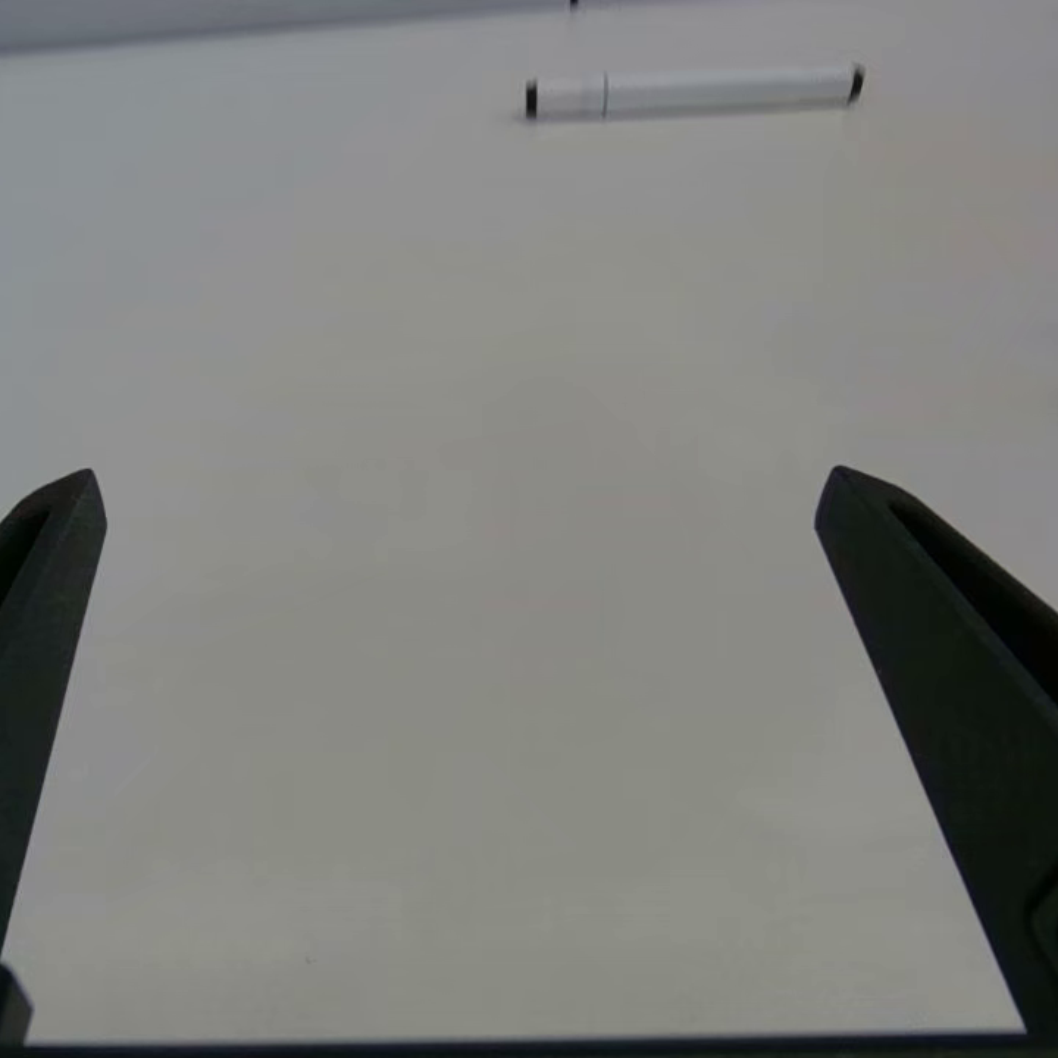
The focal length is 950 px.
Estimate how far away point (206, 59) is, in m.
0.554
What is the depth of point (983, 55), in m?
0.473
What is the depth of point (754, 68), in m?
0.479
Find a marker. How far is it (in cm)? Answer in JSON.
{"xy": [694, 94], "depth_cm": 43.9}
